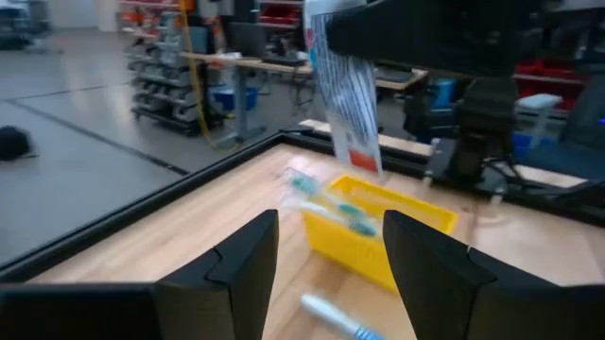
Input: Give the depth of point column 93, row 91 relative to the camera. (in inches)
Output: It's about 153.7 inches away.
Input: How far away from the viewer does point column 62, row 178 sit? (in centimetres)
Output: That's 208.6 centimetres.
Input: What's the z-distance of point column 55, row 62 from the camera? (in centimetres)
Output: It's about 446.2 centimetres away.
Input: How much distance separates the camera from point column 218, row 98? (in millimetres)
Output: The depth is 3127 millimetres.
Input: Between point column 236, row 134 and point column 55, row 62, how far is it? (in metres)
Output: Around 3.643 metres, point to point.
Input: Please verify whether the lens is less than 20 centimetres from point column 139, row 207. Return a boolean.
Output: False
